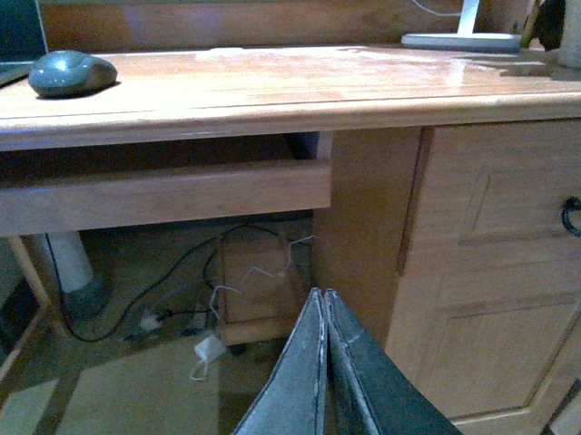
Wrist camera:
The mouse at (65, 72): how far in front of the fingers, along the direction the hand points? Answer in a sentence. The gripper's remaining advance to be level with the mouse at (65, 72) is 29.8 centimeters.
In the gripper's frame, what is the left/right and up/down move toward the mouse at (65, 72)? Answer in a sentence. To center the mouse at (65, 72) on the tool axis, the gripper moves 22.8 centimeters left and 2.1 centimeters up.
